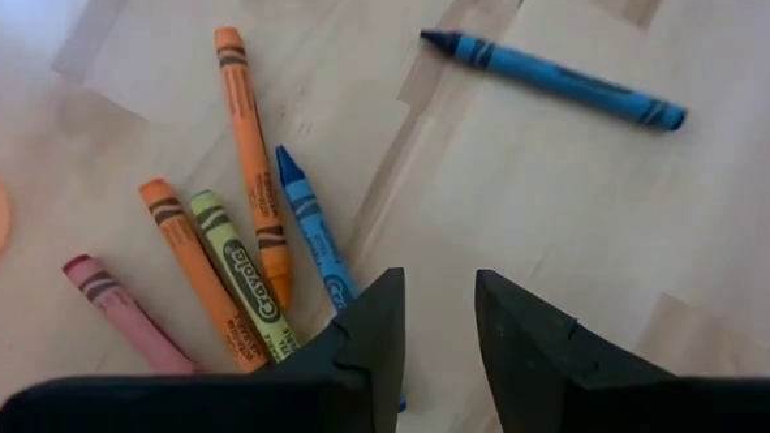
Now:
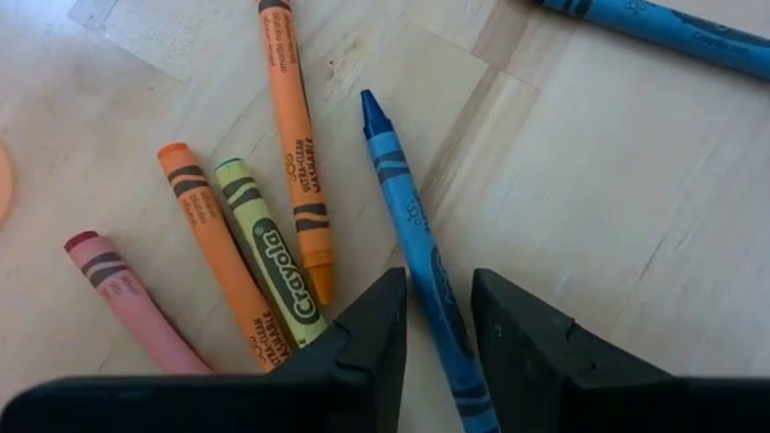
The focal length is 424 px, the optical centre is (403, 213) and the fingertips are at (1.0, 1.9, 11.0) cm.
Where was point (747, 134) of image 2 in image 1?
[613, 159]
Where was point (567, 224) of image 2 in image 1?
[477, 231]
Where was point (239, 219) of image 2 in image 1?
[211, 241]
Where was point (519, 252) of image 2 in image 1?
[439, 254]
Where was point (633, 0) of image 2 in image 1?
[523, 57]
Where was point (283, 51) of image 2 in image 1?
[242, 101]
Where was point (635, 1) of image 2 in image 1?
[524, 58]
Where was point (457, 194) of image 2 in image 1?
[389, 212]
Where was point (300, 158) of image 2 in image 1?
[260, 190]
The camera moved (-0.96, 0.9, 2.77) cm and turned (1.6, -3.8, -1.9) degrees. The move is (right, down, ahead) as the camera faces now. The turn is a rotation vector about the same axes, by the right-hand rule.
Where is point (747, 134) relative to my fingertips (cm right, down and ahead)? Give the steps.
Same point in image 1: (613, 159)
Lens distortion: small
Without the rotation = (613, 159) rotated by (-1.6, 3.8, 1.9) degrees = (650, 177)
Shift in x = 650 − 747 = -97 px
Pixels from centre = 650 − 403 = 247 px
Depth = (focal length × move right − pixels from centre × move ahead) / shift = (424 × (-0.96) − 247 × 2.77) / (-97) = (-407.04 − 684.19) / (-97) = -1091.23 / (-97) = 11.2 cm
Right of the camera = (x − centre x) × depth / focal length = (747 − 403) × 11.2 / 424 = 9.1 cm
Down from the camera = (y − centre y) × depth / focal length = (134 − 213) × 11.2 / 424 = -2.1 cm
Offset = (right, down, depth) − fingertips = (9.1, -2.1, 11.2) − (1.0, 1.9, 11.0) = (8.1, -4.0, 0.2) cm
Between the fingers? no
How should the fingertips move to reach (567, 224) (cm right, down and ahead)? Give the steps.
Same point in image 1: (477, 231)
Lens distortion: small
Without the rotation = (477, 231) rotated by (-1.6, 3.8, 1.9) degrees = (506, 246)
Shift in x = 506 − 567 = -61 px
Pixels from centre = 506 − 403 = 103 px
Depth = (focal length × move right − pixels from centre × move ahead) / shift = (424 × (-0.96) − 103 × 2.77) / (-61) = (-407.04 − 285.31) / (-61) = -692.35 / (-61) = 11.3 cm
Right of the camera = (x − centre x) × depth / focal length = (567 − 403) × 11.3 / 424 = 4.4 cm
Down from the camera = (y − centre y) × depth / focal length = (224 − 213) × 11.3 / 424 = 0.3 cm
Offset = (right, down, depth) − fingertips = (4.4, 0.3, 11.3) − (1.0, 1.9, 11.0) = (3.4, -1.6, 0.3) cm
Between the fingers? maybe
